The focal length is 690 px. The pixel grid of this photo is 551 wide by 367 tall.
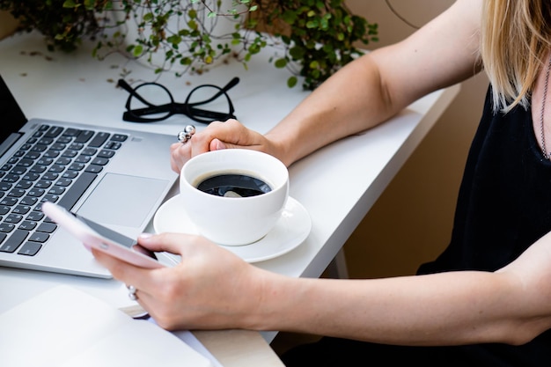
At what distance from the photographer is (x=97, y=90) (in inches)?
41.2

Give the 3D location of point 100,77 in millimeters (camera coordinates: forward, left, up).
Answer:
(1086, 276, 168)

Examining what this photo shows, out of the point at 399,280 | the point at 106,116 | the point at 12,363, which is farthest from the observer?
the point at 106,116

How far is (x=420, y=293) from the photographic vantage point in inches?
25.7

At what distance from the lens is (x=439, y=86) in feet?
3.24

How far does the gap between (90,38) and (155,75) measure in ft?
0.56

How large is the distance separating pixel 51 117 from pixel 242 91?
0.94 feet

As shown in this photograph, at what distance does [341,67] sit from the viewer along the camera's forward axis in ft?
3.61

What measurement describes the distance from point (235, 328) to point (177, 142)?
1.11 ft

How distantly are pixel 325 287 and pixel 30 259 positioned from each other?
0.95 ft

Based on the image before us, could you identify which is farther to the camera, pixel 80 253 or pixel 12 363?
pixel 80 253

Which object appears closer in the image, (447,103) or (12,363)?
(12,363)

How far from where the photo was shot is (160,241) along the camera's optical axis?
0.61 metres

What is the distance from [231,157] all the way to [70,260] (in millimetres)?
192

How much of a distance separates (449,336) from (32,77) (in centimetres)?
76

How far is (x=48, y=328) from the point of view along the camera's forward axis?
22.7 inches

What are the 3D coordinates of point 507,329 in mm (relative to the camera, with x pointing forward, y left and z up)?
(685, -231, -146)

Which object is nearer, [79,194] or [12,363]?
[12,363]

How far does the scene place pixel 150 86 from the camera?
107cm

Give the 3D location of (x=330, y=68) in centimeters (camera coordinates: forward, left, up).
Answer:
(108, -9, 18)

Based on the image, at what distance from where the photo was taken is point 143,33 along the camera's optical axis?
41.9 inches

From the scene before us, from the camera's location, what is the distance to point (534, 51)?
84 centimetres

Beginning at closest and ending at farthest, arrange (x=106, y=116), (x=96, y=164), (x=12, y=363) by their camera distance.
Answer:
(x=12, y=363), (x=96, y=164), (x=106, y=116)
